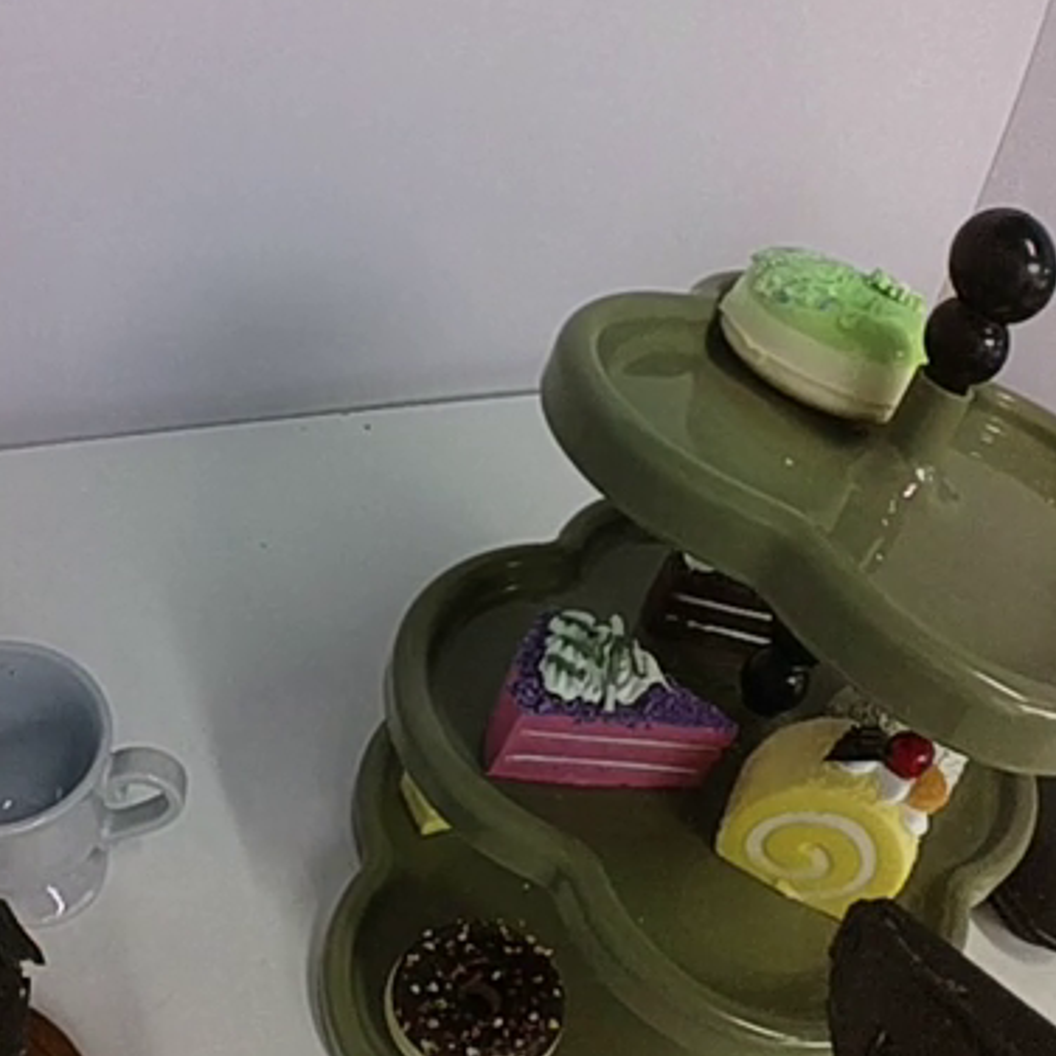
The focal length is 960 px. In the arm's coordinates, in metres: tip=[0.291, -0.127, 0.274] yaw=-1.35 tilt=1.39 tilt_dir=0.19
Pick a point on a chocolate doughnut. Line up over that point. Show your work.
Chocolate doughnut: at (476, 998)
Where the gripper would land: below the image
Offset right in the image ≈ 0.055 m
Offset up in the image ≈ 0.099 m
Image right, in the arm's axes = (cos(yaw), sin(yaw)) = (cos(-1.35), sin(-1.35)) = (0.219, -0.976)
Image up, in the arm's axes = (-sin(yaw), cos(yaw)) = (0.976, 0.219)
Move = offset right × image right + offset up × image up = 0.055 × (0.219, -0.976) + 0.099 × (0.976, 0.219) = (0.109, -0.032) m
New position = tip + move = (0.291, -0.127) + (0.109, -0.032) = (0.400, -0.159) m
Distance to move = √(0.109² + (-0.032)²) = 0.114 m
Lined up to begin with (within 0.02 m)? 0.114 ≥ 0.02, so no
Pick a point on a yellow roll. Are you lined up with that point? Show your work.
Yellow roll: at (813, 829)
Where the gripper would land: below the image
Offset right in the image ≈ 0.127 m
Offset up in the image ≈ 0.096 m
Image right, in the arm's axes = (cos(yaw), sin(yaw)) = (cos(-1.35), sin(-1.35)) = (0.219, -0.976)
Image up, in the arm's axes = (-sin(yaw), cos(yaw)) = (0.976, 0.219)
Move = offset right × image right + offset up × image up = 0.127 × (0.219, -0.976) + 0.096 × (0.976, 0.219) = (0.122, -0.103) m
New position = tip + move = (0.291, -0.127) + (0.122, -0.103) = (0.413, -0.230) m
Distance to move = √(0.122² + (-0.103)²) = 0.160 m
Lined up (within 0.02 m)? 0.160 ≥ 0.02, so no
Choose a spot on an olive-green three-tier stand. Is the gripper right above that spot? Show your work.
Olive-green three-tier stand: at (956, 554)
Where the gripper would land: below the image
Offset right in the image ≈ 0.138 m
Offset up in the image ≈ 0.120 m
Image right, in the arm's axes = (cos(yaw), sin(yaw)) = (cos(-1.35), sin(-1.35)) = (0.219, -0.976)
Image up, in the arm's axes = (-sin(yaw), cos(yaw)) = (0.976, 0.219)
Move = offset right × image right + offset up × image up = 0.138 × (0.219, -0.976) + 0.120 × (0.976, 0.219) = (0.147, -0.108) m
New position = tip + move = (0.291, -0.127) + (0.147, -0.108) = (0.438, -0.235) m
Distance to move = √(0.147² + (-0.108)²) = 0.182 m
Lined up (within 0.02 m)? 0.182 ≥ 0.02, so no
